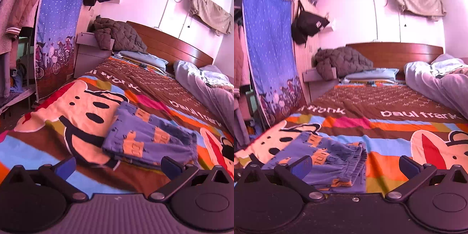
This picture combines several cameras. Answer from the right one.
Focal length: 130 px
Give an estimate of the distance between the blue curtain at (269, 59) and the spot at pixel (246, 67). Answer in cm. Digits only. 26.0
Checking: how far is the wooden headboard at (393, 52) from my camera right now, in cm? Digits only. 169.3
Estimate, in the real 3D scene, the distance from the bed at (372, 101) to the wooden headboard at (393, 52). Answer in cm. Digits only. 128.1
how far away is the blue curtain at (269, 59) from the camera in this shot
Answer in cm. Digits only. 90.0
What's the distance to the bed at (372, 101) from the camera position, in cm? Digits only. 83.0
